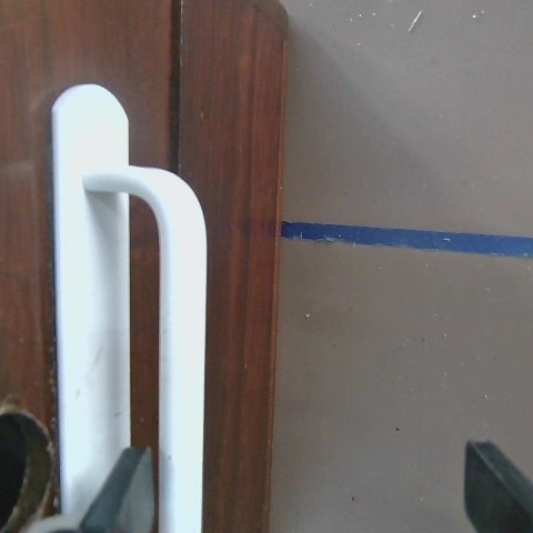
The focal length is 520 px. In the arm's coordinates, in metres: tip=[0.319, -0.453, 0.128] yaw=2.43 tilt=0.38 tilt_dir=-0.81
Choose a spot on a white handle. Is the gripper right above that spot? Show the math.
White handle: at (94, 178)
Spot straight below the gripper: (379, 357)
Offset right in the image ~ -0.043 m
Offset up in the image ~ 0.084 m
Image right, in the arm's axes = (cos(yaw), sin(yaw)) = (cos(2.43), sin(2.43)) = (-0.757, 0.653)
Image up, in the arm's axes = (-sin(yaw), cos(yaw)) = (-0.653, -0.757)
Move = offset right * image right + offset up * image up = -0.043 * (-0.757, 0.653) + 0.084 * (-0.653, -0.757) = (-0.022, -0.092) m
New position = tip + move = (0.319, -0.453) + (-0.022, -0.092) = (0.297, -0.545) m
Length of the move = sqrt((-0.022)**2 + (-0.092)**2) = 0.095 m
Lined up (within 0.02 m)? 0.095 >= 0.02, so no
